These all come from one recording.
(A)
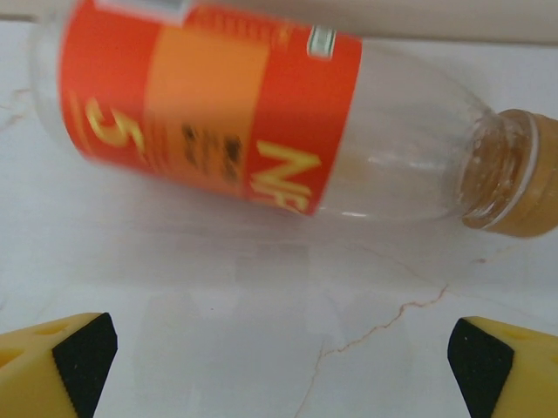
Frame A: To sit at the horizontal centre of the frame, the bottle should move left.
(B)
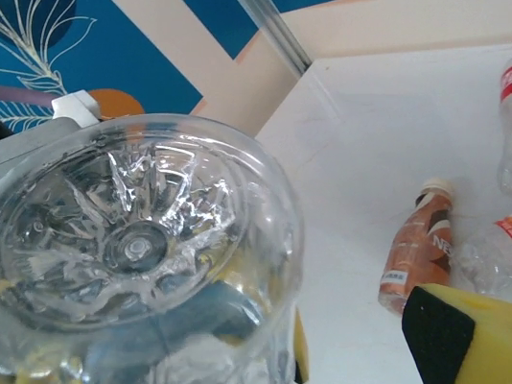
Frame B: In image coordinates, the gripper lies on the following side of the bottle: left.
